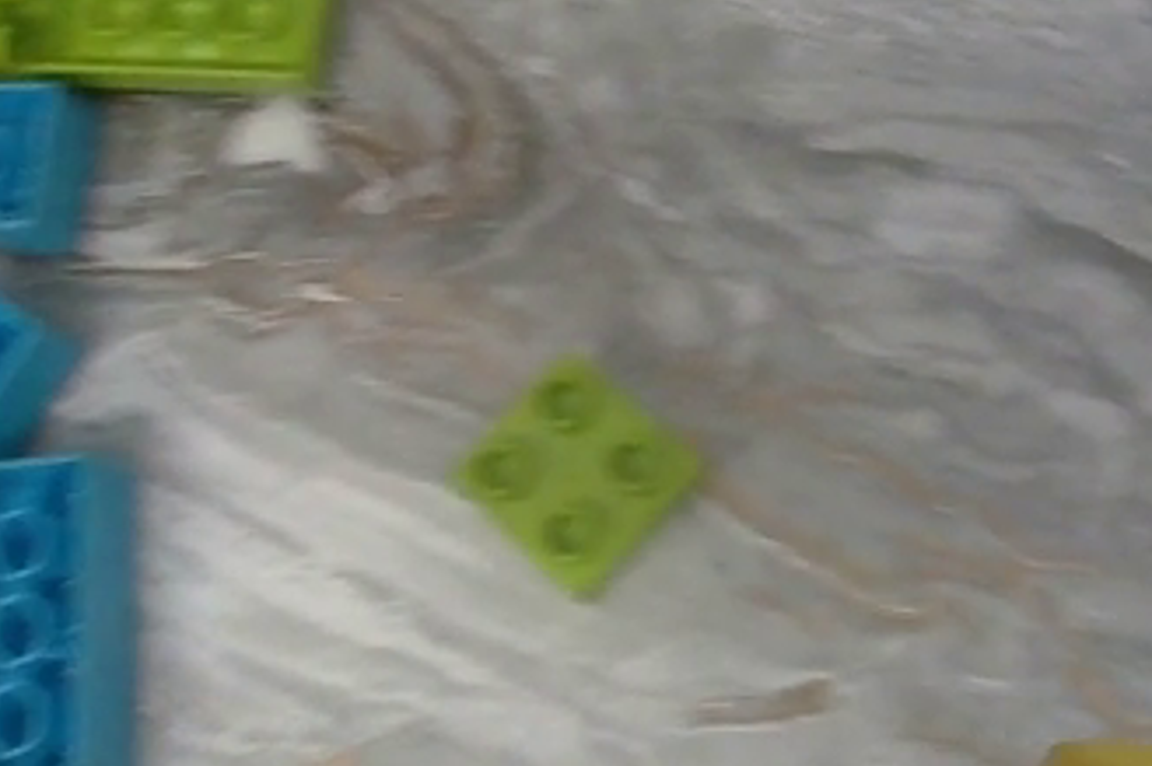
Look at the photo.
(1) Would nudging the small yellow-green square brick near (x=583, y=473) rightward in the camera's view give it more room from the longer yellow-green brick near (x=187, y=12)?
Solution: Yes.
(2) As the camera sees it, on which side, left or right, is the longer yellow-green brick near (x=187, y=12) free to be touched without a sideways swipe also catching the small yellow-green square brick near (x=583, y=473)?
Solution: Left.
